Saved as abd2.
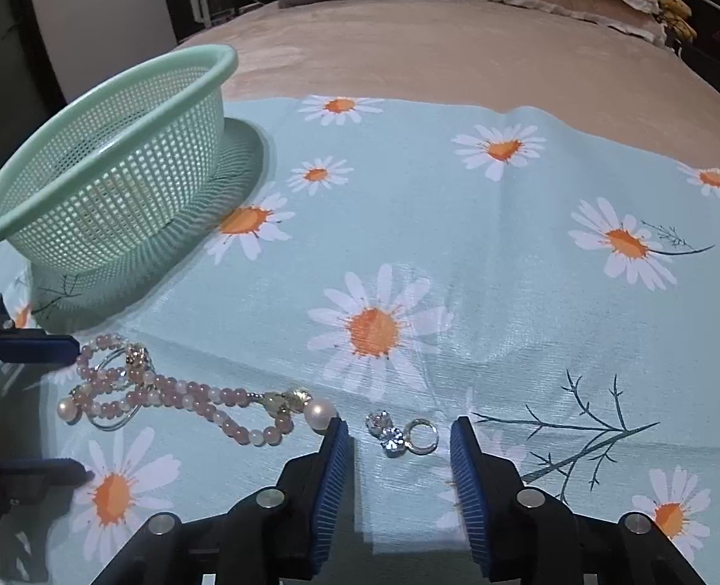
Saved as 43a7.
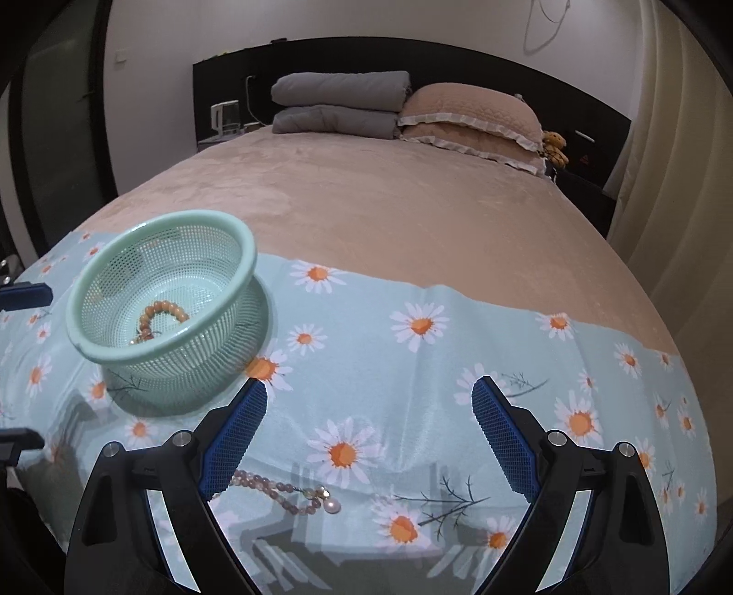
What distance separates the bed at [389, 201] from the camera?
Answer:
50.5 centimeters
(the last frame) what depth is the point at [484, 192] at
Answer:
62.2 centimeters
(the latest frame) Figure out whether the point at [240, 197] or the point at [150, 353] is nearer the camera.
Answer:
the point at [150, 353]
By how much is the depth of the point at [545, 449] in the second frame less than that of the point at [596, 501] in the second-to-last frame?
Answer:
2.9 centimeters
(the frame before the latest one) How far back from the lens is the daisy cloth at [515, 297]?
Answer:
14.0 centimeters
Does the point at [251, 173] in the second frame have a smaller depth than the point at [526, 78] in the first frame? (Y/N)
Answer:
N
